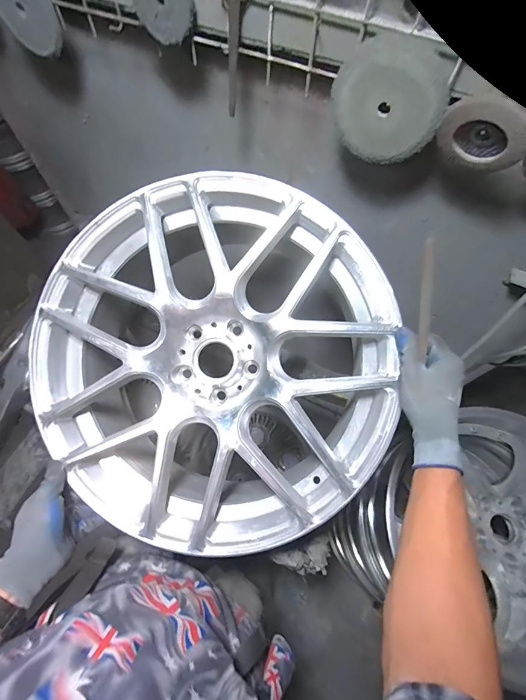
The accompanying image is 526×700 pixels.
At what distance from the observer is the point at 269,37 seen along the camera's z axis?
0.391 meters

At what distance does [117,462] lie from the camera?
54.1cm

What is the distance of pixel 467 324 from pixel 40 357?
73.8cm

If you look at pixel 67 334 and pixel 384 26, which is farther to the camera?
pixel 67 334

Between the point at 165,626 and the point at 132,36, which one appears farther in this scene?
the point at 132,36

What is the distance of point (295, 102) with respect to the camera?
0.482 m

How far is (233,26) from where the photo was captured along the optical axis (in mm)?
393

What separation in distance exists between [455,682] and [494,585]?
0.503 metres

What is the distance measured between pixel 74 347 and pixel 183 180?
11.92 inches

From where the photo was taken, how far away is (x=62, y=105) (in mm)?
672

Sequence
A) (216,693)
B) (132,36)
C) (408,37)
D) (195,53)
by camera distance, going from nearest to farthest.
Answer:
(216,693) → (408,37) → (195,53) → (132,36)

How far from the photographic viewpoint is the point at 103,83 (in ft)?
1.926

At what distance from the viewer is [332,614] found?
3.230 ft

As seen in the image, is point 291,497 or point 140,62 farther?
point 140,62

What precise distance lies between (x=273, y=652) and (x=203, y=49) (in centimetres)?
81.1

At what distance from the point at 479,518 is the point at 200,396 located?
1.975 feet

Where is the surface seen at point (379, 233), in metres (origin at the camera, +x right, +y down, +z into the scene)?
(0.214, -0.214, 0.615)

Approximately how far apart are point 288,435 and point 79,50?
935 mm

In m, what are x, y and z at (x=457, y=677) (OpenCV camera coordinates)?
(0.143, 0.241, 0.247)

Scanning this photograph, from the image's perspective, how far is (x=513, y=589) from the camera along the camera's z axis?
0.603 m

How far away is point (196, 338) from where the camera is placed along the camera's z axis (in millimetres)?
523

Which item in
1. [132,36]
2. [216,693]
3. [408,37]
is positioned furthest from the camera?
[132,36]

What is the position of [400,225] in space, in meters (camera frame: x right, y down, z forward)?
(0.239, -0.218, 0.585)
